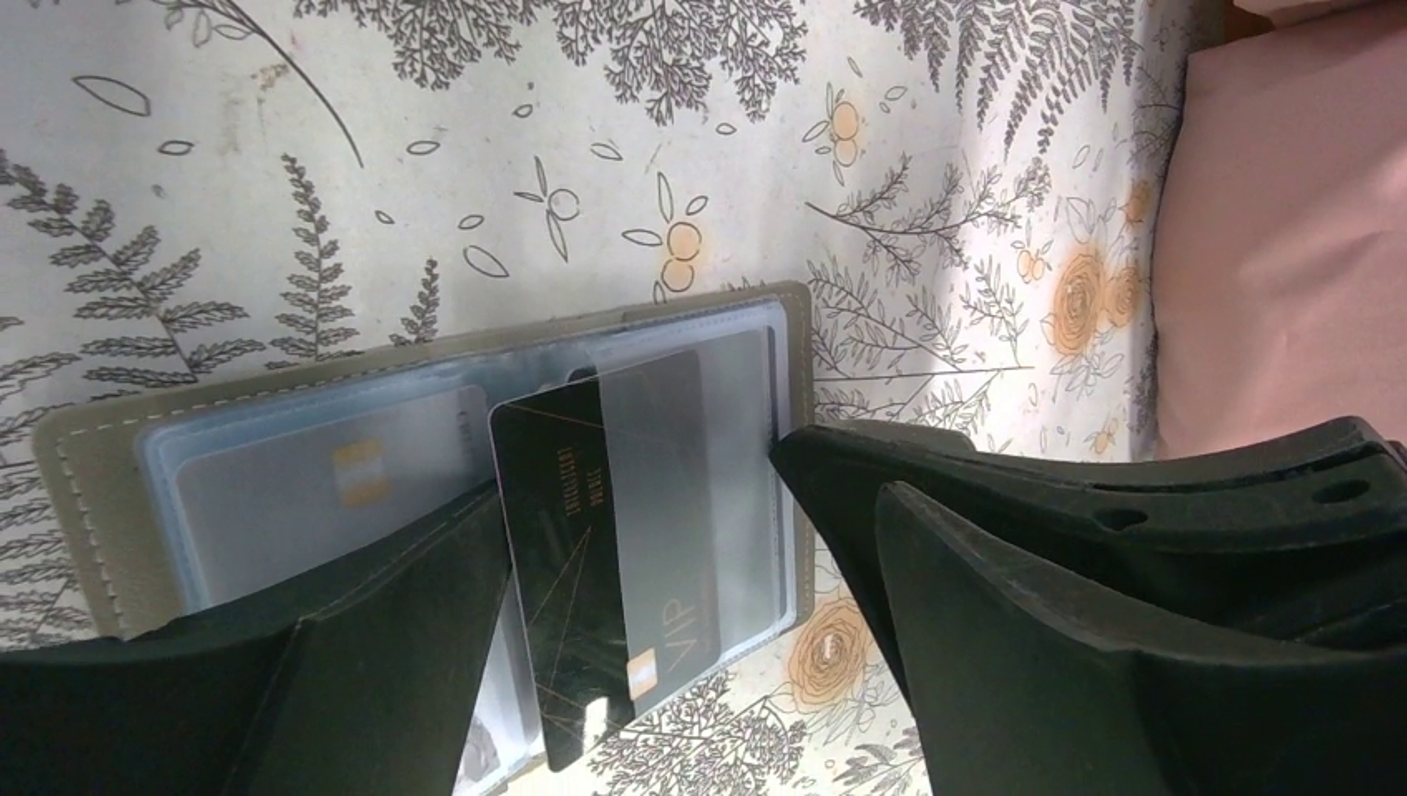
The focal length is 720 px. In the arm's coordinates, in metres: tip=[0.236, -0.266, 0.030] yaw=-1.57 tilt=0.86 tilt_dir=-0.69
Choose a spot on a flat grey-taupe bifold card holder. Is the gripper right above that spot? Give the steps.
Flat grey-taupe bifold card holder: pixel (83, 498)
Spot straight below the gripper: (654, 473)
Gap right in the image: about -0.098 m
Gap up in the image: about 0.013 m (measured in the arm's xy plane; from this camera angle, the point appears below the landing spot)
Image right, in the arm's axes = (cos(yaw), sin(yaw)) = (cos(-1.57), sin(-1.57)) = (0.001, -1.000)
Image up, in the arm's axes = (-sin(yaw), cos(yaw)) = (1.000, 0.001)
Move = gap right * image right + gap up * image up = -0.098 * (0.001, -1.000) + 0.013 * (1.000, 0.001) = (0.013, 0.098) m
New position = tip + move = (0.236, -0.266) + (0.013, 0.098) = (0.249, -0.168) m
Distance to move = sqrt(0.013^2 + 0.098^2) = 0.099 m
Lined up (within 0.02 m)? 0.099 >= 0.02, so no
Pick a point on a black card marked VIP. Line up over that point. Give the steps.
Black card marked VIP: pixel (566, 549)
Spot straight below the gripper: (654, 473)
Gap right in the image: about -0.023 m
Gap up in the image: about -0.011 m
Image right, in the arm's axes = (cos(yaw), sin(yaw)) = (cos(-1.57), sin(-1.57)) = (0.001, -1.000)
Image up, in the arm's axes = (-sin(yaw), cos(yaw)) = (1.000, 0.001)
Move = gap right * image right + gap up * image up = -0.023 * (0.001, -1.000) + (-0.011) * (1.000, 0.001) = (-0.011, 0.023) m
New position = tip + move = (0.236, -0.266) + (-0.011, 0.023) = (0.225, -0.243) m
Distance to move = sqrt((-0.011)^2 + 0.023^2) = 0.025 m
Lined up before moving (within 0.02 m)? 0.025 >= 0.02, so no
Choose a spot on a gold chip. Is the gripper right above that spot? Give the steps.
Gold chip: pixel (360, 473)
Spot straight below the gripper: (654, 473)
Gap right in the image: about -0.059 m
Gap up in the image: about 0.011 m
Image right, in the arm's axes = (cos(yaw), sin(yaw)) = (cos(-1.57), sin(-1.57)) = (0.001, -1.000)
Image up, in the arm's axes = (-sin(yaw), cos(yaw)) = (1.000, 0.001)
Move = gap right * image right + gap up * image up = -0.059 * (0.001, -1.000) + 0.011 * (1.000, 0.001) = (0.011, 0.059) m
New position = tip + move = (0.236, -0.266) + (0.011, 0.059) = (0.247, -0.207) m
Distance to move = sqrt(0.011^2 + 0.059^2) = 0.060 m
Lined up (within 0.02 m)? 0.060 >= 0.02, so no
